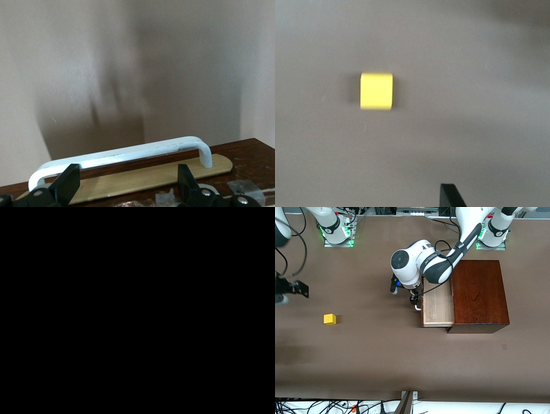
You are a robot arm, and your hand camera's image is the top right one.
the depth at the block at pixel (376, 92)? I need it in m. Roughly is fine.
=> ~0.44 meters
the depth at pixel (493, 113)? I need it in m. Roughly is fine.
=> ~0.52 meters
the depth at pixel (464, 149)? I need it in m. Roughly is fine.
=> ~0.53 meters
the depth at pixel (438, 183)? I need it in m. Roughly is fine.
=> ~0.54 meters
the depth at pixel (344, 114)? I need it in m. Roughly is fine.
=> ~0.50 meters
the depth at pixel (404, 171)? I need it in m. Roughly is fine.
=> ~0.53 meters
